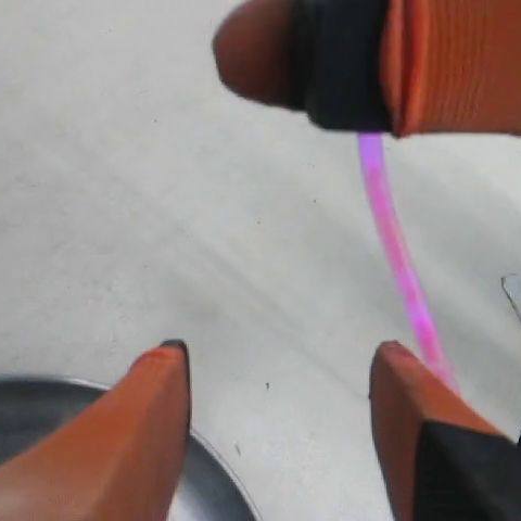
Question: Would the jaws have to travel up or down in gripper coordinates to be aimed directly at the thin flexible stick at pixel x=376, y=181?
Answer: In the gripper frame, pointing straight at the thin flexible stick at pixel x=376, y=181 requires the gripper to move down.

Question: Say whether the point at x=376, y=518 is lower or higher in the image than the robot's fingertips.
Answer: The point at x=376, y=518 is lower in the image.

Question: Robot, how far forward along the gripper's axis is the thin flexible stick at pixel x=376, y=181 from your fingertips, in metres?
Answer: Roughly 0.286 m ahead of the tips.

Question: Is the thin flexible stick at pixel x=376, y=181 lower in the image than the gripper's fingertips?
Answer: No.

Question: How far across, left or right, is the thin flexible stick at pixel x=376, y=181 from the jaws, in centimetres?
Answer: Roughly 7.0 cm right for the thin flexible stick at pixel x=376, y=181.

